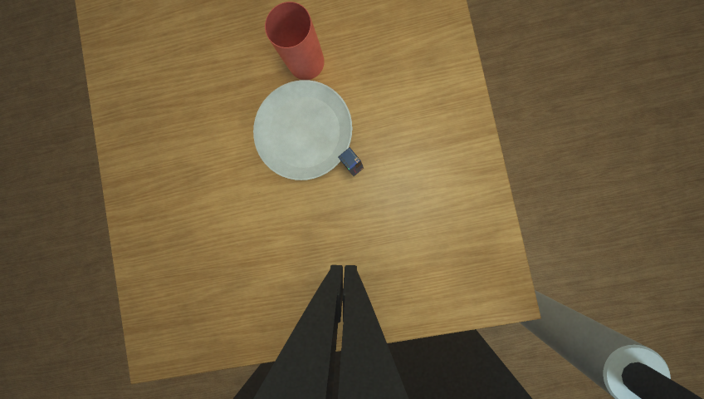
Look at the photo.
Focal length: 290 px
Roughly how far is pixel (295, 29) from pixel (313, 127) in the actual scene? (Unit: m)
0.15 m.
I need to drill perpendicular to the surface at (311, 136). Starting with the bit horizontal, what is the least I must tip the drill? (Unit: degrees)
90°.
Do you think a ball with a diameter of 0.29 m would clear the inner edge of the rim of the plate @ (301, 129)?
No.
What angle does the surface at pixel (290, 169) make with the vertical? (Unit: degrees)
58°.
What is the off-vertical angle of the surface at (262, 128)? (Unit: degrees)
56°.
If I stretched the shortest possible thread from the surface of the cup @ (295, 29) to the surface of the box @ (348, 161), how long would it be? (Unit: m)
0.15 m.
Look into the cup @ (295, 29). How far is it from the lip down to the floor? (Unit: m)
0.09 m.
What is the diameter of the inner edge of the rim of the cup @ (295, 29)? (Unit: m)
0.06 m.
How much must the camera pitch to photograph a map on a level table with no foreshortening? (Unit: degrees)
6°.
